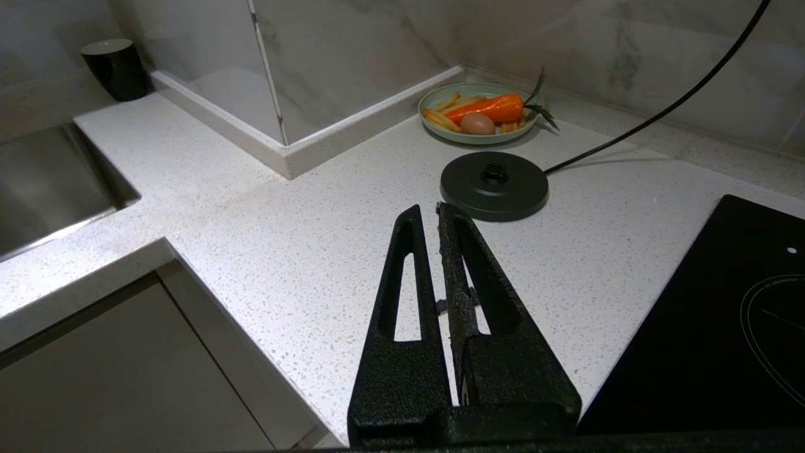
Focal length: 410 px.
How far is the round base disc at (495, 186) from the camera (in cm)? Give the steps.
Real size ~ 13.7 cm
Edges: (440, 186), (548, 186)
Size in the image = 548 - 440 = 108 px
Distance from the camera = focal length * real size / size in the image = 410 * 13.7 / 108 = 52.0 cm
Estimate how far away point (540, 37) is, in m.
0.647
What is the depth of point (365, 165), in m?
0.599
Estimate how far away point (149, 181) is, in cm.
59.3
